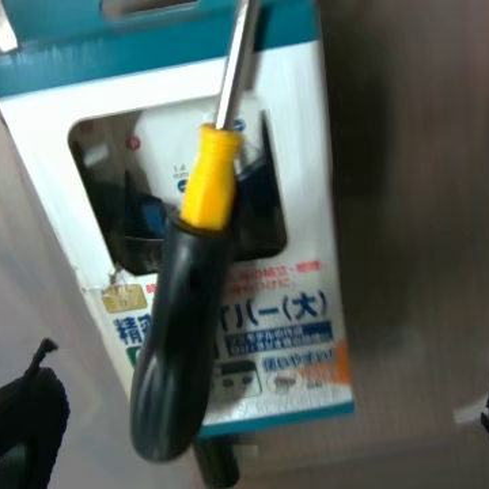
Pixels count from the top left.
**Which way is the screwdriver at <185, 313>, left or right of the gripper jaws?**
left

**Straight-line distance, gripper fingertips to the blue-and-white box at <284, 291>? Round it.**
4 centimeters

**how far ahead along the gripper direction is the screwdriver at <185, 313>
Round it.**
2 centimeters

